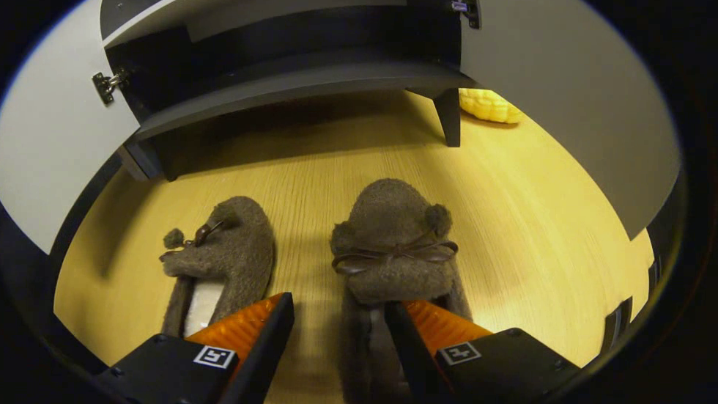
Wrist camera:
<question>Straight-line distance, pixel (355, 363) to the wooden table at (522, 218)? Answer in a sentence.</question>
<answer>Taking depth into account, pixel (355, 363) and the wooden table at (522, 218) are 242 mm apart.</answer>
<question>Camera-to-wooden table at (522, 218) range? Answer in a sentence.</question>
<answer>The camera sees the wooden table at (522, 218) at a depth of 228 mm.</answer>
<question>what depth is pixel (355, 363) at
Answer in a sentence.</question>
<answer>As far as I can tell, pixel (355, 363) is 138 mm from the camera.</answer>
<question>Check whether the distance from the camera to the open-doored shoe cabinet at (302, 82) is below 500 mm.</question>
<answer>Yes.</answer>
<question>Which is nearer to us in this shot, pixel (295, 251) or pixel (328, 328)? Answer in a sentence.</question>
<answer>Looking at pixel (295, 251) and pixel (328, 328), what sits nearer the lens is pixel (328, 328).</answer>
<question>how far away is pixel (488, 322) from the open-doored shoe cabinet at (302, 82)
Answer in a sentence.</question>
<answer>distance from the open-doored shoe cabinet at (302, 82) to pixel (488, 322) is roughly 333 mm</answer>
